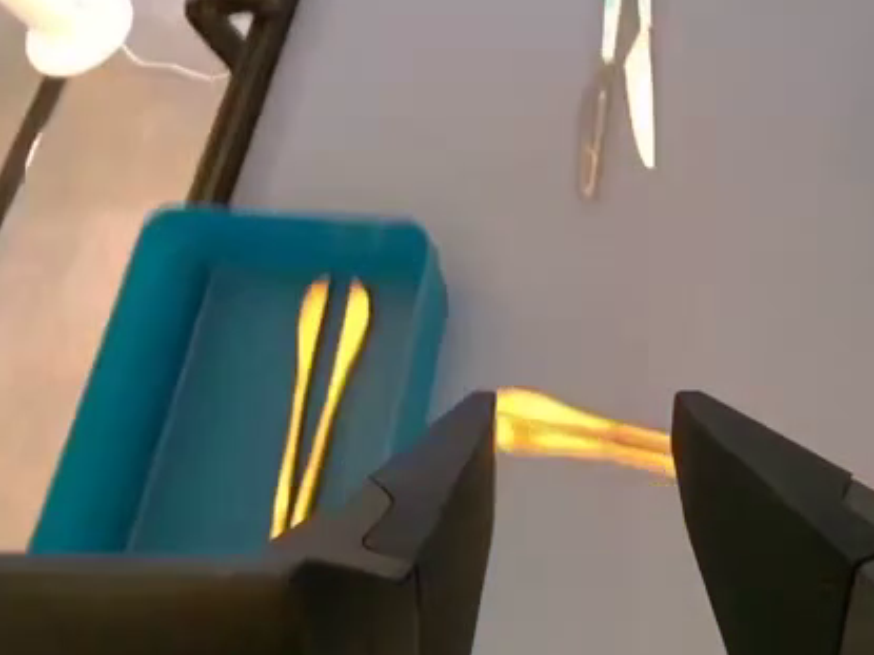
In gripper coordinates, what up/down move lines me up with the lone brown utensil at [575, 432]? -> down 15.0 centimeters
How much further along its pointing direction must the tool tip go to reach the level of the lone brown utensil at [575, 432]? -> 24.6 centimeters
